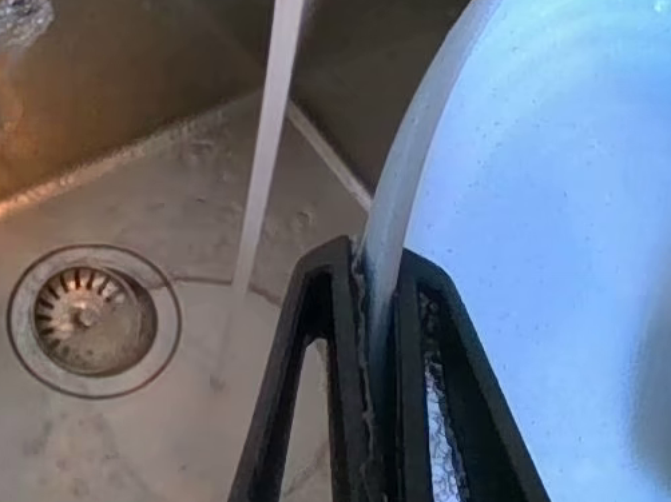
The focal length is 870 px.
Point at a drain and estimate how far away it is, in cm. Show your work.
Pixel: (92, 309)
Endpoints: (8, 321), (179, 321)
Size in pixels = 179 - 8 = 171 px
Real size ≈ 10.9 cm
Distance = focal length × real size / size in pixels = 870 × 10.9 / 171 = 55.5 cm
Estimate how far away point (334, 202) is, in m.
0.65
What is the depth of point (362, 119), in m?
0.61
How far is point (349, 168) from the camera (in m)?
0.65
